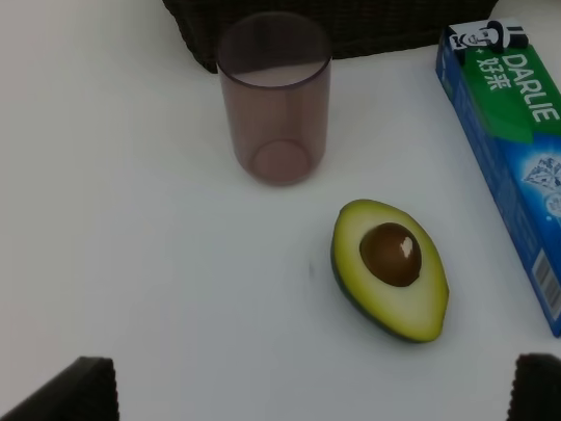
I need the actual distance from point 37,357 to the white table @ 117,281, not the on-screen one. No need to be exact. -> 6 cm.
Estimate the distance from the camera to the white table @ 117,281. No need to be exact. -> 39 cm.
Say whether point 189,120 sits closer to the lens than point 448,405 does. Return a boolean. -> False
